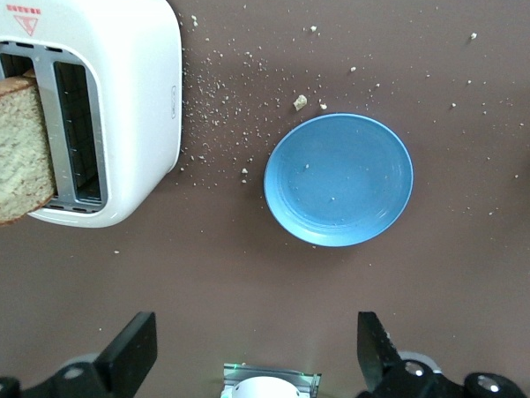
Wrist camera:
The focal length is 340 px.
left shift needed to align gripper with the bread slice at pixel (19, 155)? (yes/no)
yes
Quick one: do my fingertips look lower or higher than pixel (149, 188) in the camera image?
In the camera image, the fingertips appear lower than pixel (149, 188).
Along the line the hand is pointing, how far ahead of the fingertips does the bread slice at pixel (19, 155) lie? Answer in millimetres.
123 millimetres in the pointing direction.
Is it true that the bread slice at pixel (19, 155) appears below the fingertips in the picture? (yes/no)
No.
